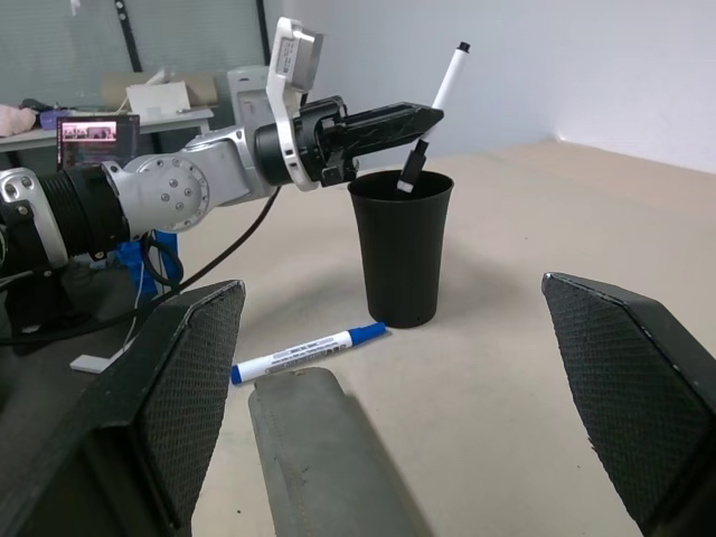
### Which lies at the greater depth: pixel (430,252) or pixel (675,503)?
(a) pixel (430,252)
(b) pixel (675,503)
a

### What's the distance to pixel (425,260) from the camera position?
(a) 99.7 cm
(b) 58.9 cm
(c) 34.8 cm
c

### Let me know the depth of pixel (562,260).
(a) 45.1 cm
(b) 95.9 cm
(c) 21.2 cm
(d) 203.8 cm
a

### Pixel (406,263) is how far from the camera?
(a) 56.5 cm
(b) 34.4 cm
b

